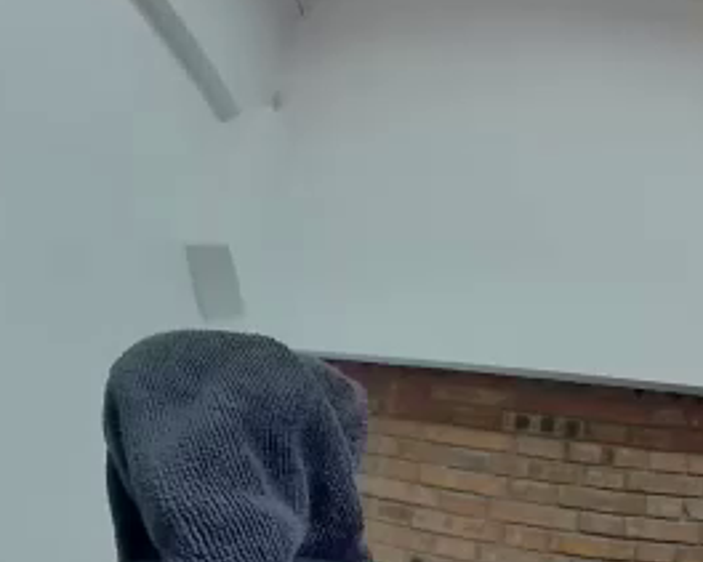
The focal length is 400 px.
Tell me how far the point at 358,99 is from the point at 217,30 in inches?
22.29

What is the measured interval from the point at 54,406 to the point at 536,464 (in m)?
1.171

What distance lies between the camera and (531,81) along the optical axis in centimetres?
141.0

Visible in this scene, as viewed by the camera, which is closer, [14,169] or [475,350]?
[14,169]

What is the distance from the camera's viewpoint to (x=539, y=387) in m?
1.098

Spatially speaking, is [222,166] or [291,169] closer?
[222,166]

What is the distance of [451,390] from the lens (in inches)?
45.07

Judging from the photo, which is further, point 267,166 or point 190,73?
point 267,166

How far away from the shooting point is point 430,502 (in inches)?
39.75

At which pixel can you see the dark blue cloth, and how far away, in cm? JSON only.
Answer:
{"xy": [227, 542], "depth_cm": 7.3}

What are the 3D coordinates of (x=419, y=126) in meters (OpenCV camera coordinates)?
(0.241, -0.523, 1.422)

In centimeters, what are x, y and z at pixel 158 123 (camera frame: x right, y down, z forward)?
(-49.5, -44.9, 100.7)

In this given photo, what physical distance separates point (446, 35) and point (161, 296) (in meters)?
1.500

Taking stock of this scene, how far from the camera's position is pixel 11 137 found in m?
0.589

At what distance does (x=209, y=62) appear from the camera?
1201 mm

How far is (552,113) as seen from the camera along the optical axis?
52.30 inches

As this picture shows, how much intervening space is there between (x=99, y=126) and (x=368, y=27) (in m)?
1.383

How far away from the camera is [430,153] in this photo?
135.9 centimetres
